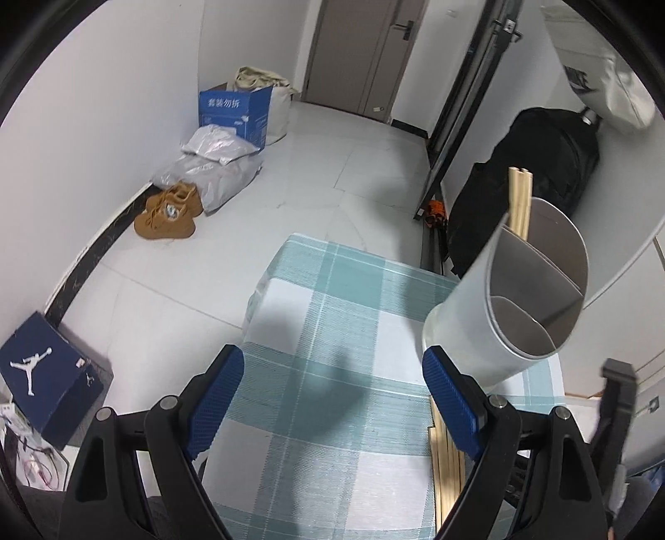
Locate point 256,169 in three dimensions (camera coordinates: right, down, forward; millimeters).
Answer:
(-337, -508, 1025)

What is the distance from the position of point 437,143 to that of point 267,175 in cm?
146.1

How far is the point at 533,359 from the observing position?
14.4 cm

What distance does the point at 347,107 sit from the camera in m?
1.985

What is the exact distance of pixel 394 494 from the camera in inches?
6.20

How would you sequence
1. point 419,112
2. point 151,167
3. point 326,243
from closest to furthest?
point 326,243, point 151,167, point 419,112

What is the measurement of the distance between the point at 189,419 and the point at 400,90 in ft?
8.200

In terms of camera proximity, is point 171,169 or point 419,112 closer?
point 171,169

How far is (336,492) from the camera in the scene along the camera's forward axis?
15.4 centimetres

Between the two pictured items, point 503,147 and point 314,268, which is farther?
point 503,147

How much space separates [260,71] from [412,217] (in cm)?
113.1

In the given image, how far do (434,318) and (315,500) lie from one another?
8.02 inches

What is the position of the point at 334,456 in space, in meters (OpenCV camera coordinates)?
(0.002, 0.140, 0.173)

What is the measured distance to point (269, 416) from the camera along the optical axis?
18.2 cm

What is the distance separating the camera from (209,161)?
34.69 inches

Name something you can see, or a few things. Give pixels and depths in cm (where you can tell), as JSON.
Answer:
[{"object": "blue carton", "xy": [234, 110], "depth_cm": 89.1}, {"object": "loose chopsticks", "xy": [447, 477], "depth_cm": 16.8}, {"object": "black backpack", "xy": [552, 150]}, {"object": "blue shoebox", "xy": [45, 374]}]

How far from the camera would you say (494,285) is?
7.79 inches

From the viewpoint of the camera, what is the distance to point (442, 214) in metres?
1.053
